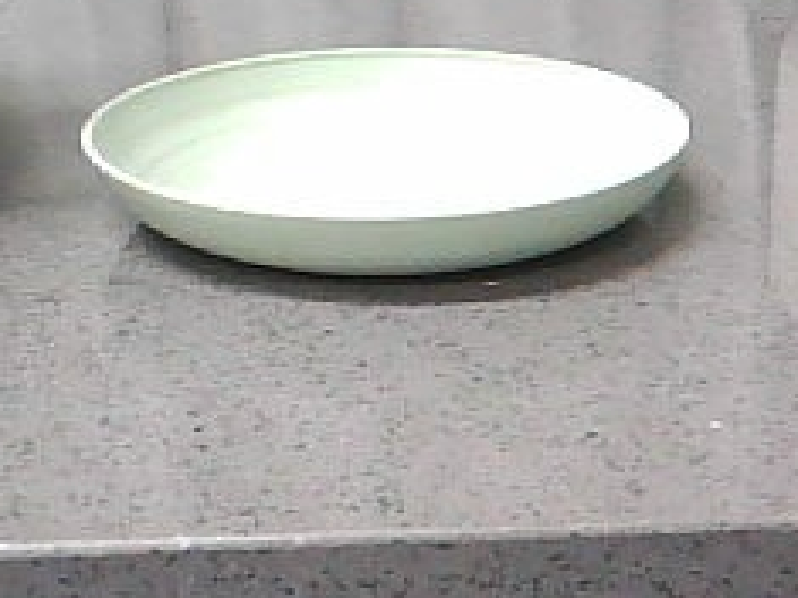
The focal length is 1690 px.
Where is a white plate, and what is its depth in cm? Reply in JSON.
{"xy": [327, 157], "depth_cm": 59.8}
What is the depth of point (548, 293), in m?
0.502
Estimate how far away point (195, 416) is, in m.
0.425
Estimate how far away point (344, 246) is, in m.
0.482
